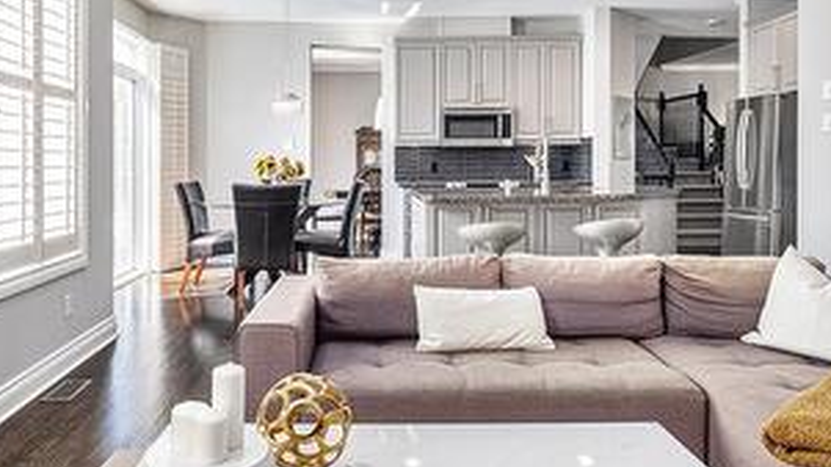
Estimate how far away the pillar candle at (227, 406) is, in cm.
144.2
